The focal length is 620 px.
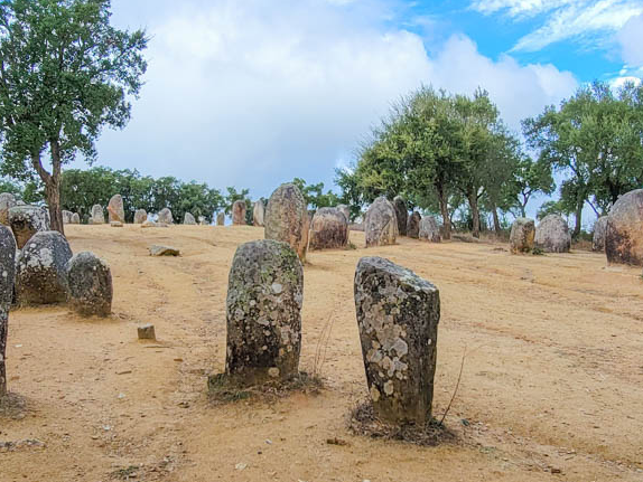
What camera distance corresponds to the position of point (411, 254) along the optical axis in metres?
20.7

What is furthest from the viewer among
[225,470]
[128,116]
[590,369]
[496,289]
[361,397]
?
[128,116]

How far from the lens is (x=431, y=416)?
5888 mm

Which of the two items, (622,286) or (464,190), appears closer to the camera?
(622,286)

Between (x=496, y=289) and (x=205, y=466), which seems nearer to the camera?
(x=205, y=466)

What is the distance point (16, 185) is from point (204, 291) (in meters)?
32.9

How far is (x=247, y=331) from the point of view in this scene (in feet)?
22.2

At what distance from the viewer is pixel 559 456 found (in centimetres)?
533

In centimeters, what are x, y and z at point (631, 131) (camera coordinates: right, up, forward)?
(1580, 548, 3200)

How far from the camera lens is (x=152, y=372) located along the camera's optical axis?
7.56m

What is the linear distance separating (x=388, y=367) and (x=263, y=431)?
4.35ft

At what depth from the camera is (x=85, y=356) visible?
8.24m

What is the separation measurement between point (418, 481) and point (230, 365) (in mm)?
2721

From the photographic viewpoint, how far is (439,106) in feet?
110

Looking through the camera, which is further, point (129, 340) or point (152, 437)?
point (129, 340)

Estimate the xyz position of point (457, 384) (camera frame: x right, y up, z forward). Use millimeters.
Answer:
(1522, -1624, 6863)

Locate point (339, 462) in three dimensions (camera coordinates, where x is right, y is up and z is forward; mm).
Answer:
(156, -1875, 5114)

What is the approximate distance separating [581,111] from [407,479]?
34.5m

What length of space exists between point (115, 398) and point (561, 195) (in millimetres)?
34221

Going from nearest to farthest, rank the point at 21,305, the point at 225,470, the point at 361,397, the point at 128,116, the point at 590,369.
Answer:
the point at 225,470 < the point at 361,397 < the point at 590,369 < the point at 21,305 < the point at 128,116

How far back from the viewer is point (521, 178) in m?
37.7

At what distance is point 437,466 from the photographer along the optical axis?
16.6 ft

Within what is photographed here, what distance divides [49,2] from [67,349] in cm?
1744
